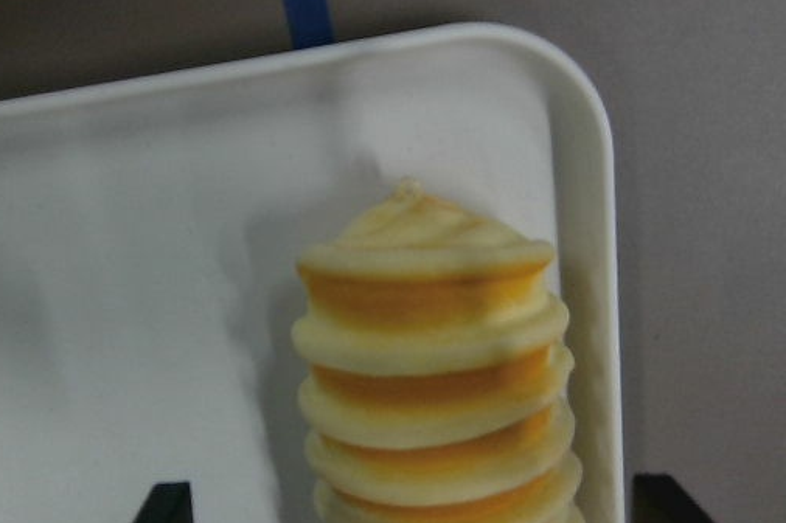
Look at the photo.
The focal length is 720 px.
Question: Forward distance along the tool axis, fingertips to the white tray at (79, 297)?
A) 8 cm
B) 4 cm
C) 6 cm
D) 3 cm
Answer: D)

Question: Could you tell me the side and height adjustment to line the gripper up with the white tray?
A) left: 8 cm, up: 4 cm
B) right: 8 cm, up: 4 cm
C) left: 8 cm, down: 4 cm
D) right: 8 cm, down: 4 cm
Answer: A)

